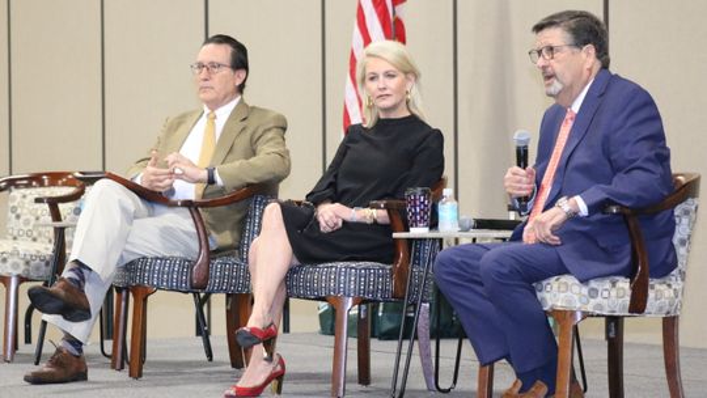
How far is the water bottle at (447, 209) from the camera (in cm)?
770.3
